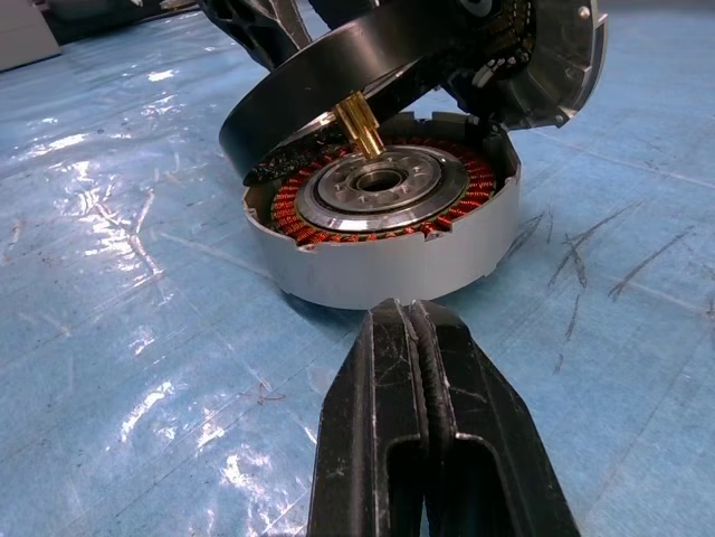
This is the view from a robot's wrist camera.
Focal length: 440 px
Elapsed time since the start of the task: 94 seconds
From where the camera stands, is pixel (159, 242) or the round copper-wound motor housing at (387, 239) closer? Answer in a sentence.
From the camera's viewpoint, the closer of pixel (159, 242) and the round copper-wound motor housing at (387, 239) is the round copper-wound motor housing at (387, 239).

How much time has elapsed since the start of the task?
The elapsed time is 94 seconds.

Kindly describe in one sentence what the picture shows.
The picture shows black gripper jaws in front of a partly opened round motor assembly with copper windings and a brass-coloured gear, resting on a shiny blue surface.

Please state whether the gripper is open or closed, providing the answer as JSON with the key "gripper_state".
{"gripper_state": "closed"}

Depth to pixel (139, 163), please. Answer in a sentence.
The distance from the camera to pixel (139, 163) is 27.1cm.

What is the Euclidean distance between pixel (159, 242) and pixel (122, 113)? Answer in a sentence.
The distance of pixel (159, 242) from pixel (122, 113) is about 22.9cm.

